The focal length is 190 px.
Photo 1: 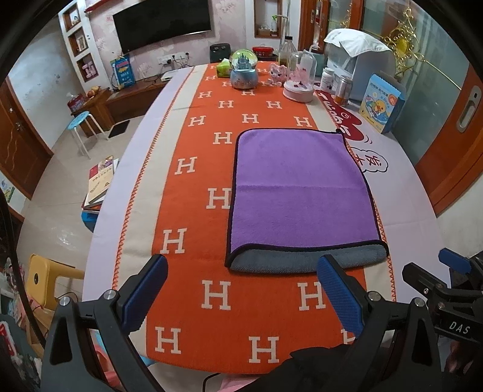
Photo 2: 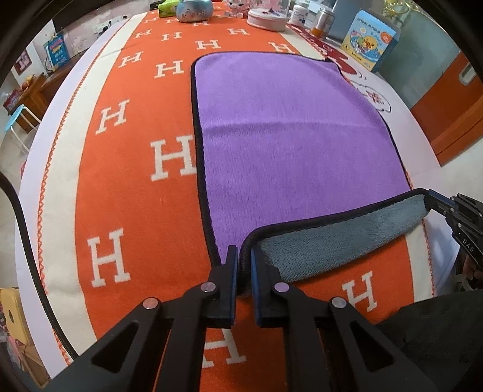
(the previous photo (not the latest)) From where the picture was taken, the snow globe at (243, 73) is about 520 mm away.
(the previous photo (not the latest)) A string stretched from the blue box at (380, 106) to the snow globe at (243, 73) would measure 476 mm.
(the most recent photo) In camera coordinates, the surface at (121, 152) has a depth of 162 mm.
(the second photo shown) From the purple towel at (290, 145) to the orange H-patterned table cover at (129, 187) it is 164 mm.
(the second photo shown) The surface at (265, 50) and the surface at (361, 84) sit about 218 mm from each other.
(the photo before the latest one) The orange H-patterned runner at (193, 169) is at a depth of 388 mm.
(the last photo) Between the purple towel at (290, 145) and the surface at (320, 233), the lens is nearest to the surface at (320, 233).
